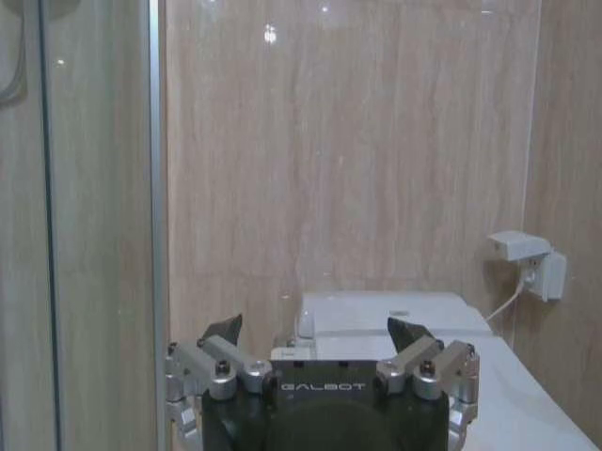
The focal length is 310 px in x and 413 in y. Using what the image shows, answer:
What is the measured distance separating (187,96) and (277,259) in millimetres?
414

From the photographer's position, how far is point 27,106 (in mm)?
773

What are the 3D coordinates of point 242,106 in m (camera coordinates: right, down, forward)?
(-0.173, -0.254, 0.828)

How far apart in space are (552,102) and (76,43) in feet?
4.051

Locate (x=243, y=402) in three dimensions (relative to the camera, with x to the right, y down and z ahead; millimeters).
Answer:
(-25, 52, 124)

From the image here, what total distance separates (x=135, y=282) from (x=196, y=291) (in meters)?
0.152

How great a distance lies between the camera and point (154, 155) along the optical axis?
30.96 inches

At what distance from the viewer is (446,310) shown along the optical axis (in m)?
0.674

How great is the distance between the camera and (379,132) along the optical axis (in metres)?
0.849

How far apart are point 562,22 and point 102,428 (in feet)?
4.409

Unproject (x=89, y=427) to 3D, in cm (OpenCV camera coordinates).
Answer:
(-43.4, 29.6, 60.8)

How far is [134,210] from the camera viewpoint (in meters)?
0.775

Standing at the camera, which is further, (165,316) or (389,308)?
(165,316)

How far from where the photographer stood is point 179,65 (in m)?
0.817

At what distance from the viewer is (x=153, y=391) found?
2.736 ft

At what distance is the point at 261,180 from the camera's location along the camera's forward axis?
0.844 metres

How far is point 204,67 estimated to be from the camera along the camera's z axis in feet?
2.686

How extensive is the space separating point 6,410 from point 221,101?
2.071 feet

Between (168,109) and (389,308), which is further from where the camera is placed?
(168,109)

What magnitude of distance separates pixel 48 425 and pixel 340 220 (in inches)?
26.99
